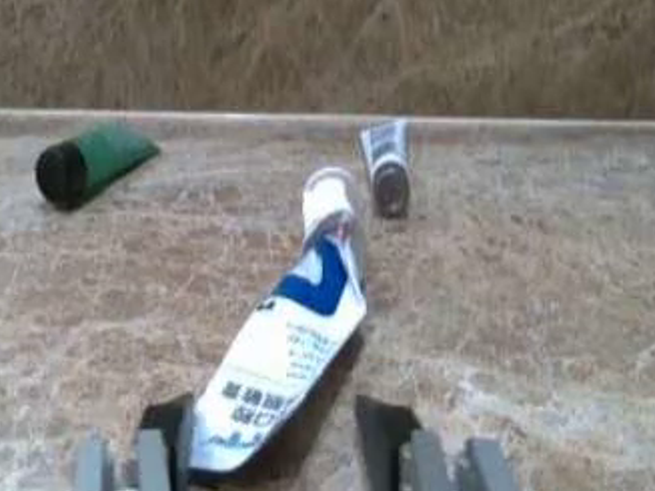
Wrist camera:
Would you say the surface at (307, 419) lies more than 60 centimetres from where the camera is?
Answer:
nope
How much farther into the scene does the surface at (345, 153) lie than the surface at (113, 133)? Use a full sentence.
Answer:
Compared with the surface at (113, 133), the surface at (345, 153) is farther from the lens by 6.8 centimetres.
From where the camera is, is the surface at (541, 291) the more distant one compared to the surface at (9, 449)?
Answer:
yep
I'd like the distance from the camera to the surface at (75, 309). Use a full sentence.
Answer:
Measured from the camera, the surface at (75, 309) is 27.8 centimetres away.
Measure the straight-line distance from the surface at (307, 419) to the surface at (541, 291). Use a full sentence.
Answer:
In the real scene, the surface at (307, 419) and the surface at (541, 291) are separated by 14.6 centimetres, point to point.
